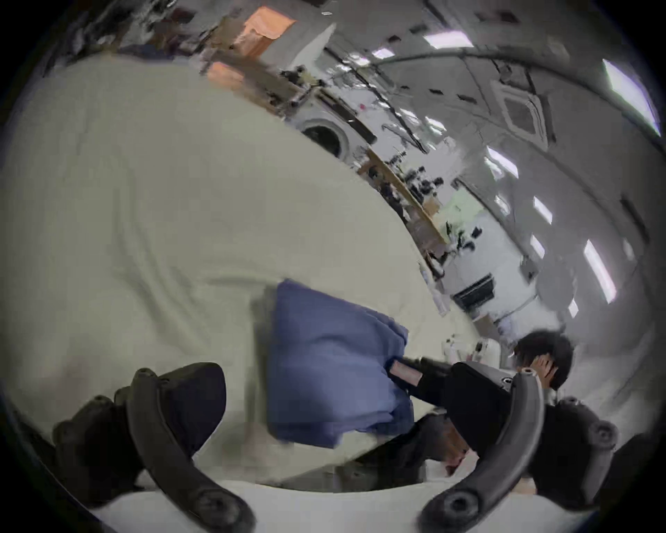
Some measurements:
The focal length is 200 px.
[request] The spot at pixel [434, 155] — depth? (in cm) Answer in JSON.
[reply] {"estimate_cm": 546.1}
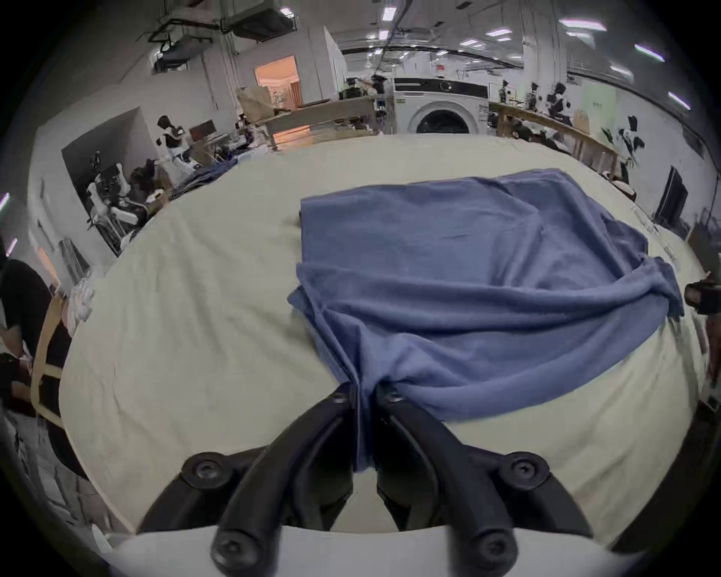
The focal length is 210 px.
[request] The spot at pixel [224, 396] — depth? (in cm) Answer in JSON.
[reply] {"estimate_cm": 13.7}
